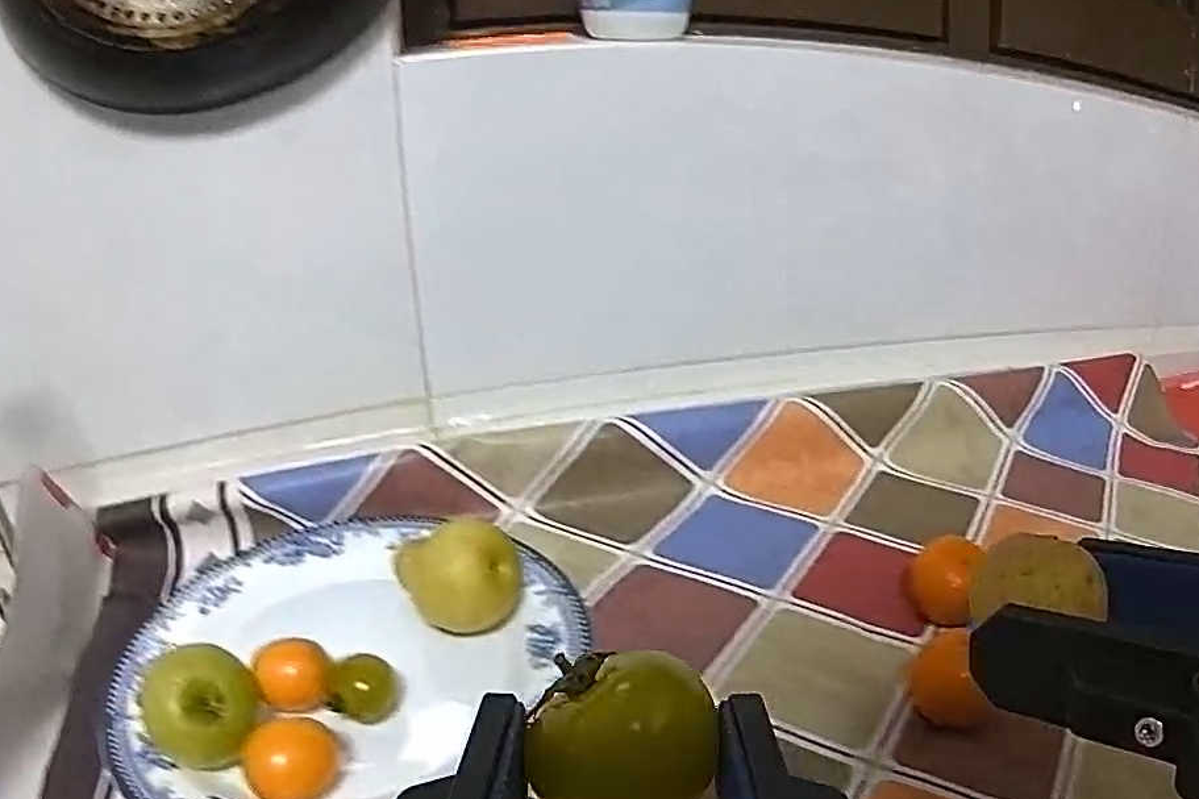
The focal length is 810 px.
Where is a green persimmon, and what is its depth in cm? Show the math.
Pixel: (624, 744)
Opposite edges: (525, 744), (716, 744)
Span in the image = 716 − 525 = 191 px
Real span ≈ 2.8 cm
Distance = focal length × real span / span in the image = 810 × 2.8 / 191 = 11.9 cm
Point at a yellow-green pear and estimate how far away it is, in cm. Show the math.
Pixel: (462, 575)
Opposite edges: (410, 604), (518, 552)
Span in the image = √((518 − 410)² + (604 − 552)²) = 120 px
Real span ≈ 5.2 cm
Distance = focal length × real span / span in the image = 810 × 5.2 / 120 = 35.1 cm
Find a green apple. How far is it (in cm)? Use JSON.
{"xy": [199, 704], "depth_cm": 27.0}
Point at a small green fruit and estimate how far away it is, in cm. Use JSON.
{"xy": [367, 685], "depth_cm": 30.5}
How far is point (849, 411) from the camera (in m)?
0.47
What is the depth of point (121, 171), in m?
0.32
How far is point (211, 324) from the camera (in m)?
0.38
